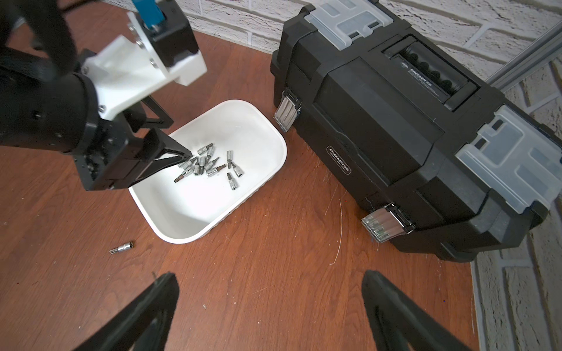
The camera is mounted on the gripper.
Q: Which one's further back, the reddish wood-grain table at (x=274, y=242) or point (x=91, y=106)?
A) point (x=91, y=106)
B) the reddish wood-grain table at (x=274, y=242)
A: B
Q: Which one's further back, point (x=239, y=87) or point (x=332, y=34)?
A) point (x=239, y=87)
B) point (x=332, y=34)
A: A
Q: Point (x=394, y=281) — depth?
A) 54.0 centimeters
B) 34.2 centimeters
A: B
Q: How far does the camera sit from point (x=351, y=259)?
A) 116.5 centimeters
B) 34.8 centimeters
C) 213.1 centimeters
D) 63.7 centimeters
A: B
Q: What is the distance between the camera and point (x=251, y=190)?
A) 31.1 centimeters
B) 44.8 centimeters
A: A
Q: does point (x=282, y=57) sit further than 50 centimeters away from the lens
A) No
B) Yes
A: A
Q: Find the distance between point (x=351, y=259) and the reddish wood-grain table at (x=274, y=242).
A) 25.8 centimeters
B) 14.0 centimeters
C) 7.6 centimeters
D) 47.5 centimeters
A: B
Q: How far apart are point (x=332, y=34) and point (x=394, y=281) in real space, point to point?
A) 38.8 centimeters
B) 63.7 centimeters
C) 104.7 centimeters
A: A
